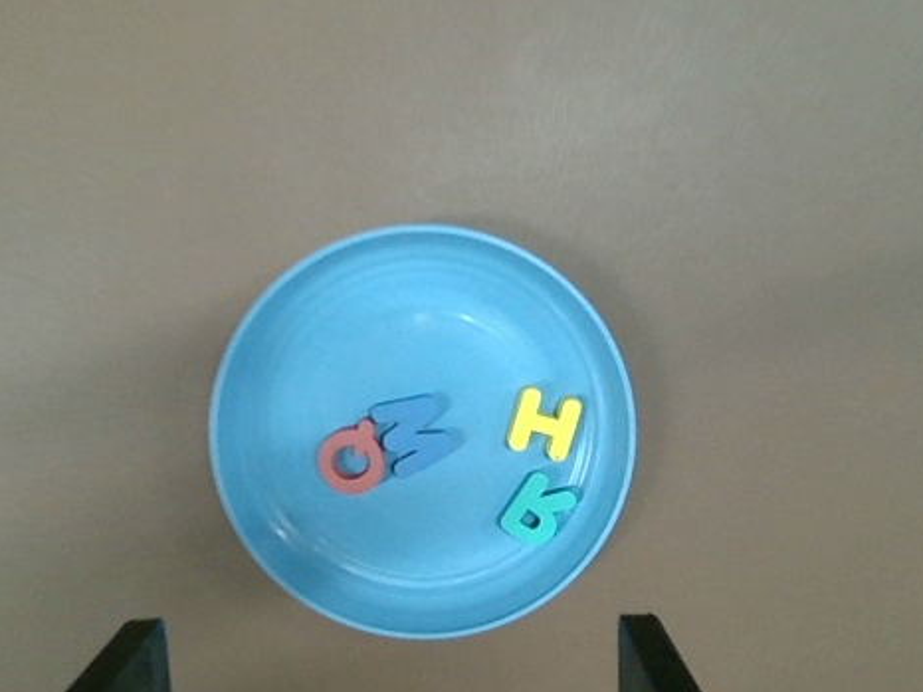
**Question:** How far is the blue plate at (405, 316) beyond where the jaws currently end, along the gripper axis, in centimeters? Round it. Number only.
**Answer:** 21

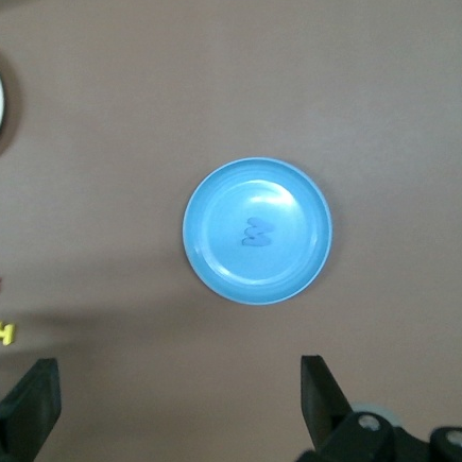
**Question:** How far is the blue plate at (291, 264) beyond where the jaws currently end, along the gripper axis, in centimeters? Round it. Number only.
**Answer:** 39

